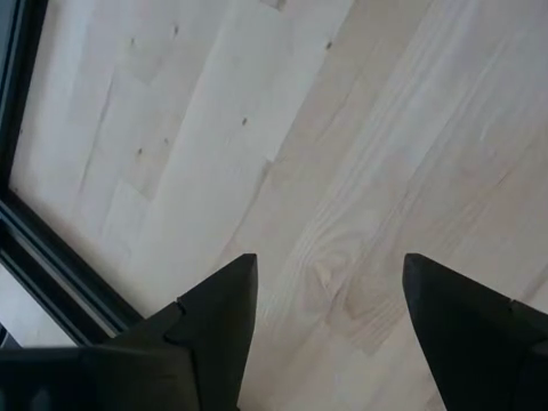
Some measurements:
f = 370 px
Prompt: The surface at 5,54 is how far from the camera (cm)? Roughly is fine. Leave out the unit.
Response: 40

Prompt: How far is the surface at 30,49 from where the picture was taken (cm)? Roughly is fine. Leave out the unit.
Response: 40

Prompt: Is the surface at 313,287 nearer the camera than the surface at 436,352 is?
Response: nope

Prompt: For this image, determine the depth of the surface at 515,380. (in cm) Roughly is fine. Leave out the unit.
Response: 6

